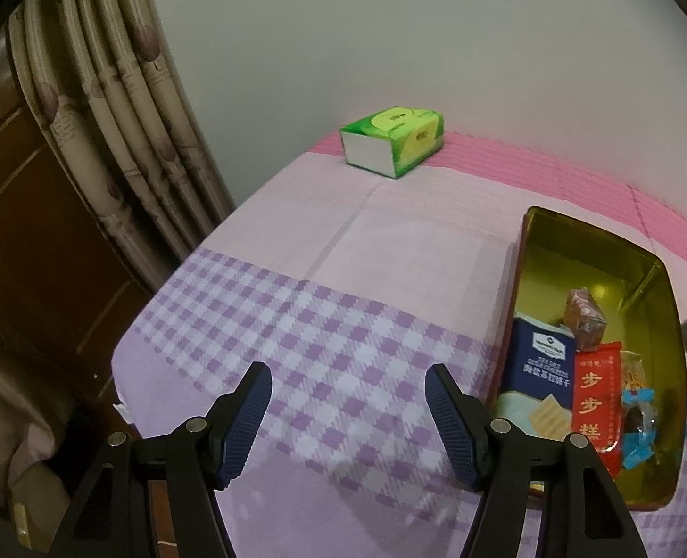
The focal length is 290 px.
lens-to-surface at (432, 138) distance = 39 cm
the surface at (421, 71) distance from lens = 40 cm
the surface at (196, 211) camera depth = 87 cm
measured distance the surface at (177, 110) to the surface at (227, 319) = 80 cm
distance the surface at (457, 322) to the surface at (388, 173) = 24 cm
